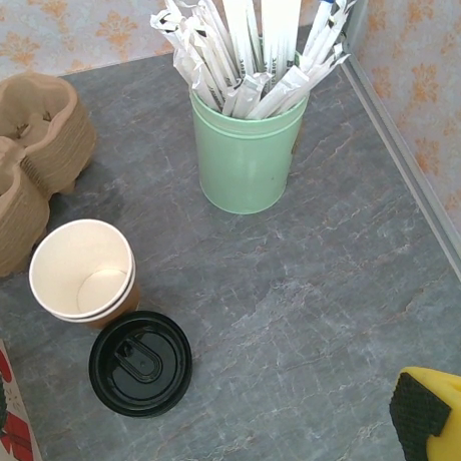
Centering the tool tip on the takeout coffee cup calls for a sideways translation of 11.8 cm left.
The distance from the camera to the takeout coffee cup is 40.6 cm.
